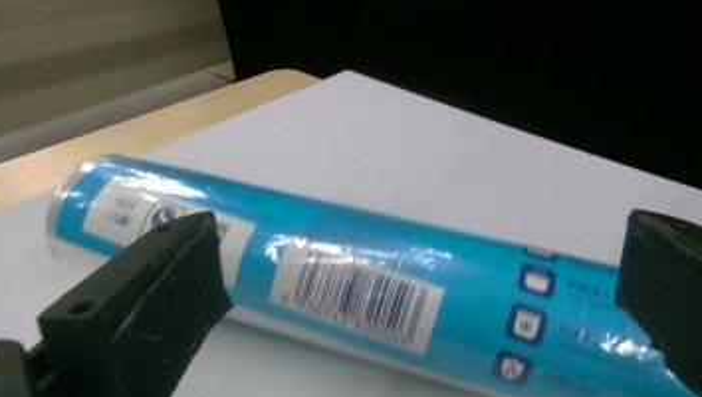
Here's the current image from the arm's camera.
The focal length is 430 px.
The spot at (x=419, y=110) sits 0.380 m from the camera.
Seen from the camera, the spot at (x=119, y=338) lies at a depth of 0.063 m.
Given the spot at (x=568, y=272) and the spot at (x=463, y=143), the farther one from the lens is the spot at (x=463, y=143).
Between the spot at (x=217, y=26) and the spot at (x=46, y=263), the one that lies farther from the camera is the spot at (x=217, y=26).
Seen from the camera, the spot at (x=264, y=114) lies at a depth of 0.371 m.
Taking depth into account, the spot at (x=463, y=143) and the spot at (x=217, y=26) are 1.299 m apart.
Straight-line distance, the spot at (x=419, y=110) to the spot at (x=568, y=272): 0.256 m.
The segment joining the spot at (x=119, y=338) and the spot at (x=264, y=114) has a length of 0.324 m.
